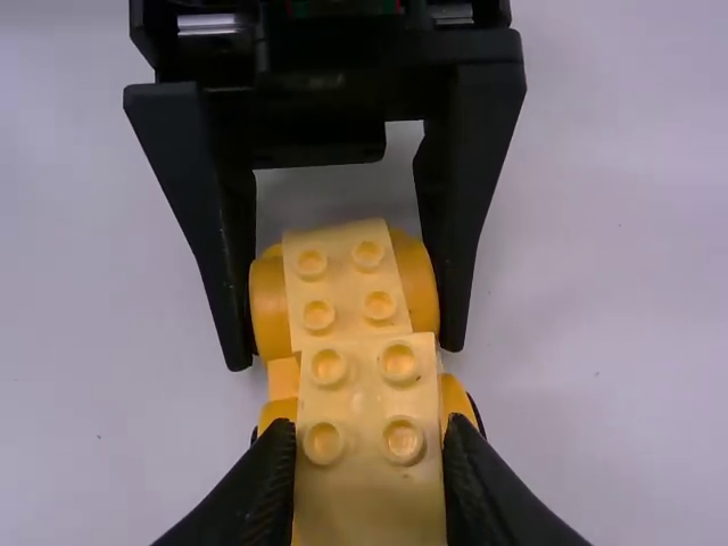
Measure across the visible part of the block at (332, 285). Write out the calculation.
Real size ~ 3.1 cm
Opposite edges: (286, 293), (398, 275)
Size in pixels = sqrt((398 - 286)**2 + (293 - 275)**2) = 113 px
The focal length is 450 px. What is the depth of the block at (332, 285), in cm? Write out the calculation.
Distance = focal length * real size / size in pixels = 450 * 3.1 / 113 = 12.3 cm
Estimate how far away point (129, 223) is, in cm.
18.3
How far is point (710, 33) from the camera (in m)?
0.25
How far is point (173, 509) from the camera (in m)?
0.13
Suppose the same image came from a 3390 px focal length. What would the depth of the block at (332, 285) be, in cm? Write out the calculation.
Distance = focal length * real size / size in pixels = 3390 * 3.1 / 113 = 93.0 cm
